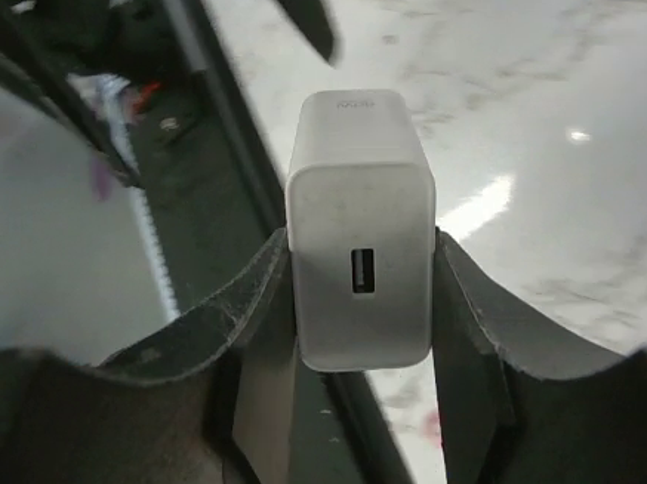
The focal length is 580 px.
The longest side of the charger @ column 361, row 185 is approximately 3 inches.
